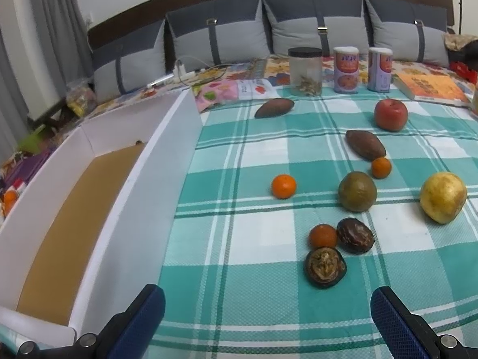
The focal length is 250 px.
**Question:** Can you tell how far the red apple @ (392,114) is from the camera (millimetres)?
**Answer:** From the lens, the red apple @ (392,114) is about 390 mm away.

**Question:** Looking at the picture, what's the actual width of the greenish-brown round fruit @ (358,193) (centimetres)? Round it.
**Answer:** The greenish-brown round fruit @ (358,193) measures 5 cm across.

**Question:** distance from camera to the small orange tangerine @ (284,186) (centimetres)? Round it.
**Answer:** The small orange tangerine @ (284,186) lies at roughly 32 cm from the camera.

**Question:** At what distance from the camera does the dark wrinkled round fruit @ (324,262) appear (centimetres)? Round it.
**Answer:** From the lens, the dark wrinkled round fruit @ (324,262) is about 23 cm away.

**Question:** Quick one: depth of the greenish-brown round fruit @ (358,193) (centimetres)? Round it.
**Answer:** Seen from the camera, the greenish-brown round fruit @ (358,193) lies at a depth of 28 cm.

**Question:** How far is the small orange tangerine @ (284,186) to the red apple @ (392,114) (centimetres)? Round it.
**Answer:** The direct distance between the small orange tangerine @ (284,186) and the red apple @ (392,114) works out to 26 cm.

